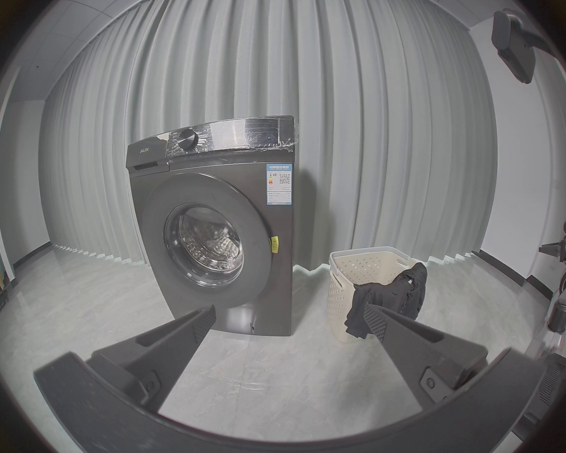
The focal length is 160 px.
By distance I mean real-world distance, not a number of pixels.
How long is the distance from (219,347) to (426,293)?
1.259 metres

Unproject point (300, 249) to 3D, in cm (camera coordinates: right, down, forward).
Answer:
(12.5, 16.2, 110.2)

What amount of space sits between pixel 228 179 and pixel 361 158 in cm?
82.4

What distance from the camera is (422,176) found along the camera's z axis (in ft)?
2.883

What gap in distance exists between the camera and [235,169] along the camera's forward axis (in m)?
0.406

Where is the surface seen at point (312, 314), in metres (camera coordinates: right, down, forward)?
(0.151, 0.460, 0.765)

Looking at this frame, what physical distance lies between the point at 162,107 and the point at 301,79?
911 millimetres

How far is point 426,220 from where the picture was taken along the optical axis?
3.358 feet

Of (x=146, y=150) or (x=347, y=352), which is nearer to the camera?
(x=146, y=150)

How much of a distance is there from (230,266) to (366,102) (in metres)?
1.178

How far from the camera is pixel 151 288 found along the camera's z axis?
878 millimetres

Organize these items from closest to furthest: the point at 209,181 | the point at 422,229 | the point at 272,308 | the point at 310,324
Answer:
the point at 209,181 → the point at 272,308 → the point at 310,324 → the point at 422,229

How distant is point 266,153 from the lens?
389 mm

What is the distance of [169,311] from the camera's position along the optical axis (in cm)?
72.5

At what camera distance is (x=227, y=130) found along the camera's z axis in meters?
0.373

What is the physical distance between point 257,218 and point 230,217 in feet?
0.261

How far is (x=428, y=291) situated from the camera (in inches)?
31.40

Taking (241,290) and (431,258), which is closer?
(241,290)

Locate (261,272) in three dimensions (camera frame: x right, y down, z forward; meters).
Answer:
(-0.062, 0.136, 0.459)

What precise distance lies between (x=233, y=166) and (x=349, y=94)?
0.898 m

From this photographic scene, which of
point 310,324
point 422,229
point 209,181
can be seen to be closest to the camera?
point 209,181

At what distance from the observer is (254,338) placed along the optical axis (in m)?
0.629

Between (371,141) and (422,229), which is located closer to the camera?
(371,141)
